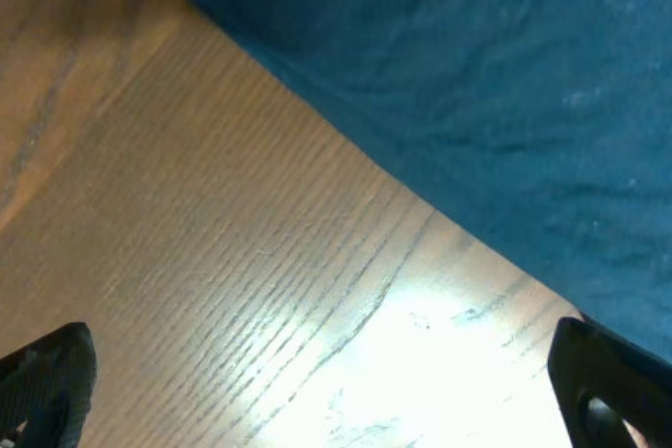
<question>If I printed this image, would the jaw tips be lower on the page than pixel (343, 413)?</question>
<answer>no</answer>
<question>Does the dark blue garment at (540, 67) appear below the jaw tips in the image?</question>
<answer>no</answer>
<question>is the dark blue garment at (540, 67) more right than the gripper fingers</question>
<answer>yes</answer>
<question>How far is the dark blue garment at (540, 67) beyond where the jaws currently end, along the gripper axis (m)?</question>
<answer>0.143</answer>
